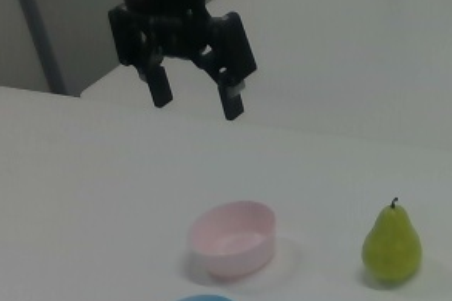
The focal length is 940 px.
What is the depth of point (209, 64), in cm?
86.2
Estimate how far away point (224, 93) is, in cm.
87.8
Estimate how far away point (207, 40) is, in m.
0.873
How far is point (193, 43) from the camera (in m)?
0.861
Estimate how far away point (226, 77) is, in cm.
86.6
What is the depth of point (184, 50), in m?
0.863
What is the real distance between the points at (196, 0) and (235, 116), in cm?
11.7
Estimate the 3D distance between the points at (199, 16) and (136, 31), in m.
0.100
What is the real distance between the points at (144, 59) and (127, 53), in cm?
2.7
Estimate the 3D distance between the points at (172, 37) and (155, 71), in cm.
7.8
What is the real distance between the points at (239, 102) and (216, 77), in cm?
3.7
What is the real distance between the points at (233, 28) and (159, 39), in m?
0.082
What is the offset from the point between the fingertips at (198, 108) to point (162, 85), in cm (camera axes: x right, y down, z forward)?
-3.8, -2.4, 1.3
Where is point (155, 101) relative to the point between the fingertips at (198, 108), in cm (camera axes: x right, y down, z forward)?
-4.5, -0.9, 1.1
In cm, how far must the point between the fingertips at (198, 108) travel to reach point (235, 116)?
5.0
